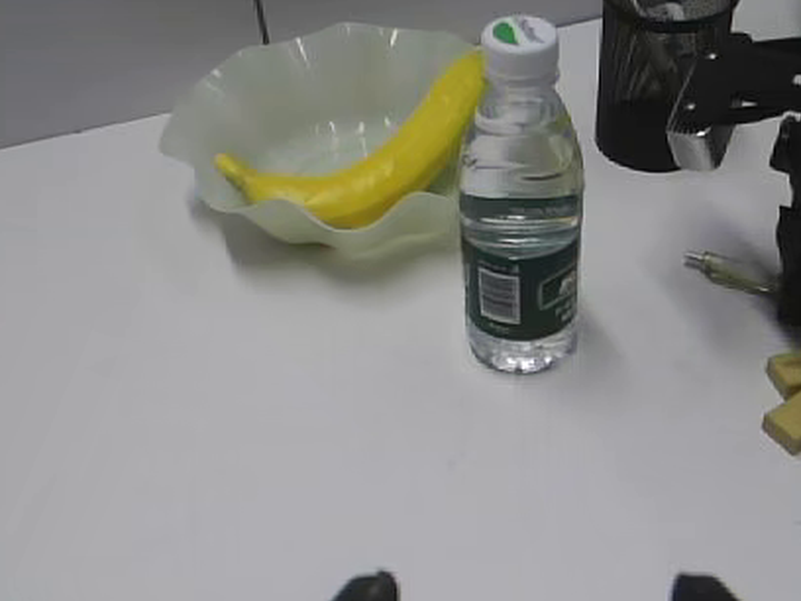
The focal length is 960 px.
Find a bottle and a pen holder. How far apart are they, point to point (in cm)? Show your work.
Bottle: pixel (519, 160), depth ~ 41.0 cm
Pen holder: pixel (650, 52), depth ~ 56.5 cm
Offset across the image ~ 12.6 cm
Depth offset = 56.5 - 41.0 = 15.5 cm
Distance = sqrt(offset across the image**2 + depth offset**2) = sqrt(12.6**2 + 15.5**2) = 20.0 cm
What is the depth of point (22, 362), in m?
0.503
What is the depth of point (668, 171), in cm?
61.7
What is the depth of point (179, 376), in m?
0.495
